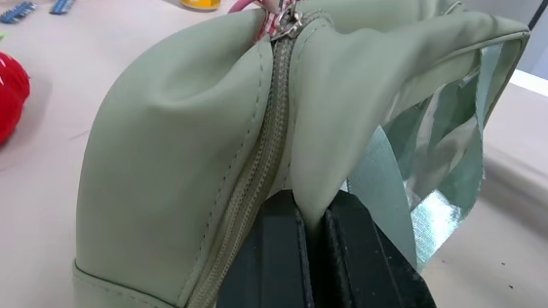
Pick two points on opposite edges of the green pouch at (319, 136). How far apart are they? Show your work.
Real size ≈ 17.4 cm
Endpoints: (76, 294), (502, 18)
Size in the image = √((502 − 76)² + (294 − 18)²) = 508 px
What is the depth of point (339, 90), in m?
0.089
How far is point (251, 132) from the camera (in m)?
0.101
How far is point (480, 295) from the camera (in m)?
0.249
